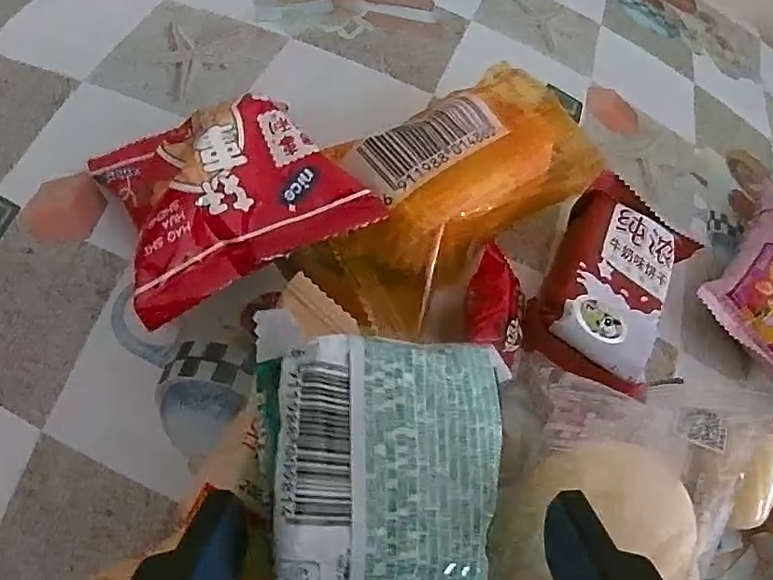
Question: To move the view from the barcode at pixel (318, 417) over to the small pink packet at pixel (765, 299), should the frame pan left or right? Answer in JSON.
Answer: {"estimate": "right"}

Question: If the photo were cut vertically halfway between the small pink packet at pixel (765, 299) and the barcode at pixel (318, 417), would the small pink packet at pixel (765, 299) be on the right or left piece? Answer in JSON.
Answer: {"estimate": "right"}

